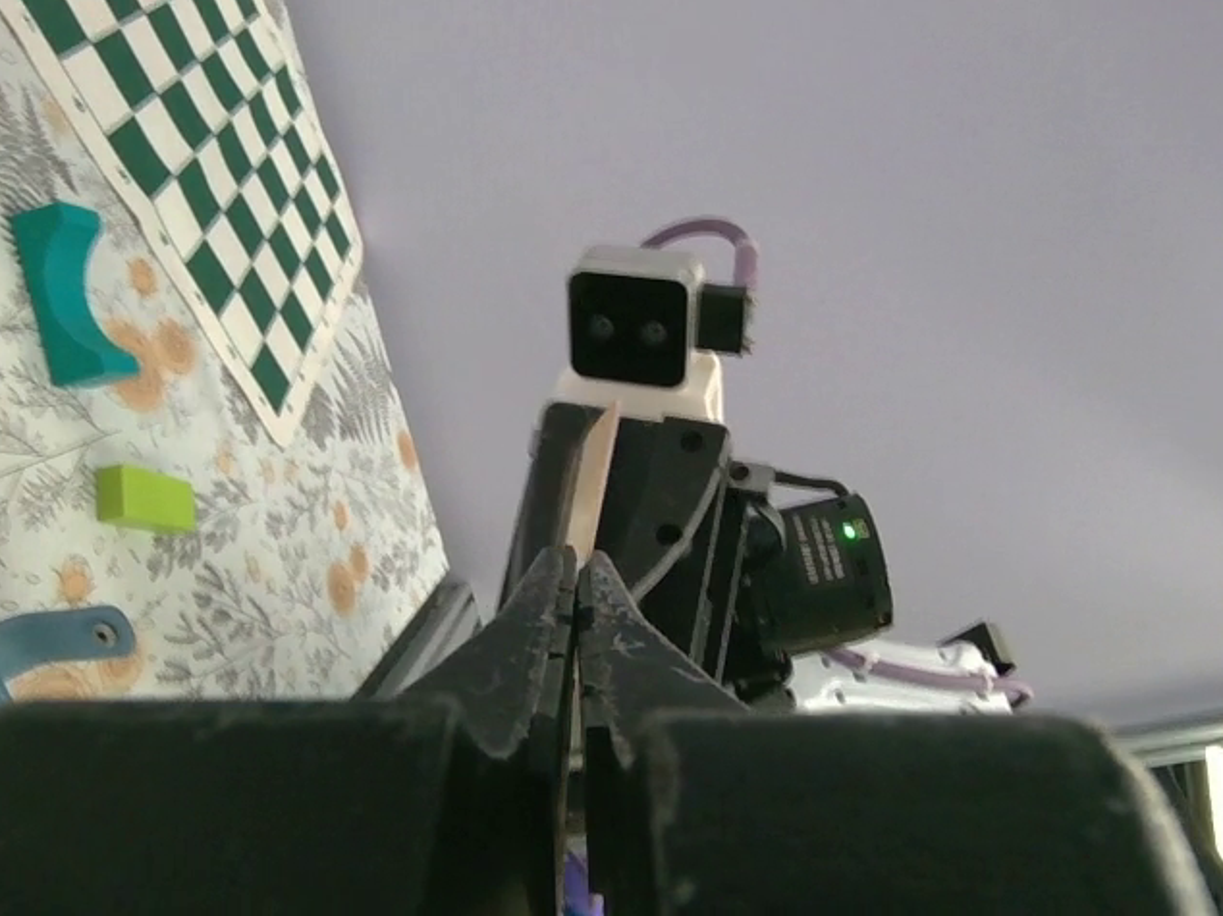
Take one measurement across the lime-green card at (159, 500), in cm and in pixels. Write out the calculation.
Actual size ≈ 4.8 cm
Endpoints: (96, 491), (197, 507)
Apparent size = √((197 − 96)² + (507 − 491)²) = 102 px
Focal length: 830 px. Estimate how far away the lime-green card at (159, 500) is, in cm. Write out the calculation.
Depth = focal length × actual size ÷ apparent size = 830 × 4.8 ÷ 102 = 39.1 cm
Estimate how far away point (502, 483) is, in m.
0.821
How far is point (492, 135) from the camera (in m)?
0.748
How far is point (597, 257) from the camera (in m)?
0.276
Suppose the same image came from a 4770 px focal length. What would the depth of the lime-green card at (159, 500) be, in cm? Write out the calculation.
Depth = focal length × actual size ÷ apparent size = 4770 × 4.8 ÷ 102 = 224.5 cm
